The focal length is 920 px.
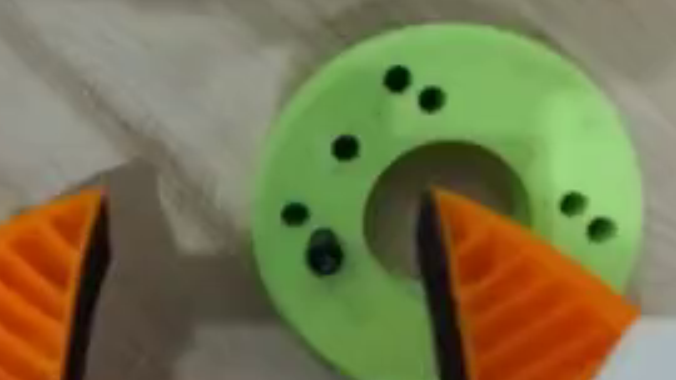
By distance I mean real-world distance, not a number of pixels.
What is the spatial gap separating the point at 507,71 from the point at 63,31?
0.350 ft

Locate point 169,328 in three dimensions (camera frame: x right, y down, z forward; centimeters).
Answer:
(-4.4, 3.6, 23.3)

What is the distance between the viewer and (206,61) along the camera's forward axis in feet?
0.739

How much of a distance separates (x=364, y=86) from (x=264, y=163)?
0.029m

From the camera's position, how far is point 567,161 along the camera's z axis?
214 millimetres

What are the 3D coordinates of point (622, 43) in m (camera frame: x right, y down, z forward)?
(0.068, -0.036, 0.231)

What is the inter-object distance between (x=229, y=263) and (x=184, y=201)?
2.0cm

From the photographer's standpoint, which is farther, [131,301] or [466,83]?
[131,301]

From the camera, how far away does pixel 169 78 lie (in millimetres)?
225

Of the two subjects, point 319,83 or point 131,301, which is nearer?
point 319,83

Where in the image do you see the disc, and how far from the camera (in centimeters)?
[542, 101], 21.1 centimeters

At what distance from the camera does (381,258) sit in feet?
0.733

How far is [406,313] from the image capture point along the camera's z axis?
0.706 feet

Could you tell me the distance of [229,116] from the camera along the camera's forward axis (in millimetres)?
227

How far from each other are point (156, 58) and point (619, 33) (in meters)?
0.113

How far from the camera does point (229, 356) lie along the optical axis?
0.235 meters

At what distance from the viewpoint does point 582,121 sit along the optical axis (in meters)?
0.213
